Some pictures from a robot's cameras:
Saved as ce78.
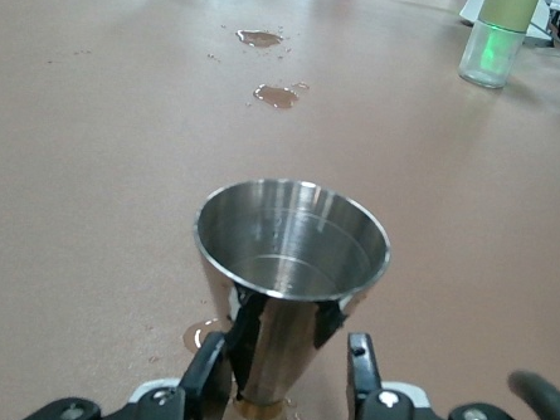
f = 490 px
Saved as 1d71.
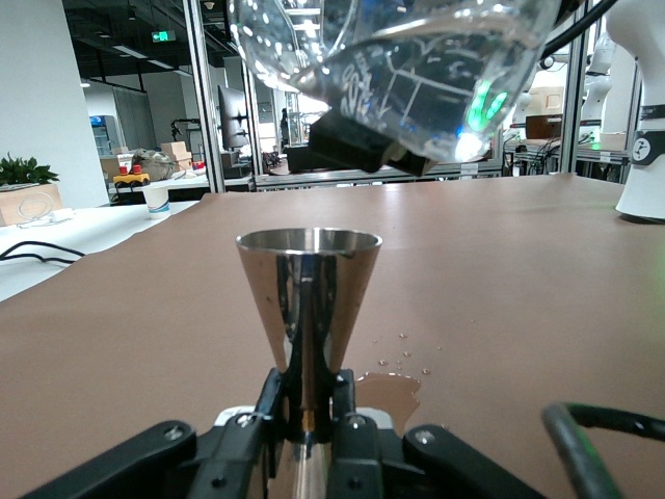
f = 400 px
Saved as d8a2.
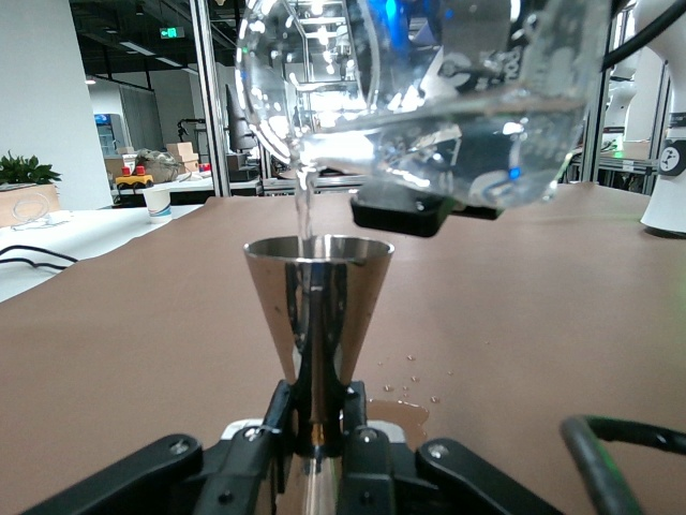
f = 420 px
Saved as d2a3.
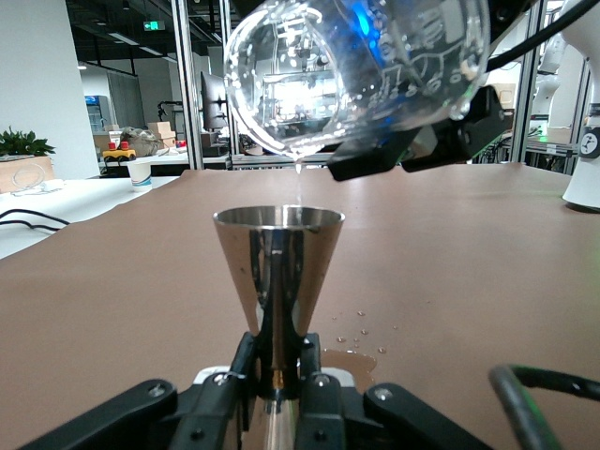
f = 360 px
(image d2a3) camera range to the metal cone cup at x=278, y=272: 4.5 inches
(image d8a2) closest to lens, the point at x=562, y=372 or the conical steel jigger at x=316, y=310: The conical steel jigger at x=316, y=310
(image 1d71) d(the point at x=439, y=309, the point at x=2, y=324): 18.9 inches
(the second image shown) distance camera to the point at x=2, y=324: 17.6 inches
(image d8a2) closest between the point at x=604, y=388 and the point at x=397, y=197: The point at x=397, y=197
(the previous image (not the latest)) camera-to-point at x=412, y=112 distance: 4.5 inches
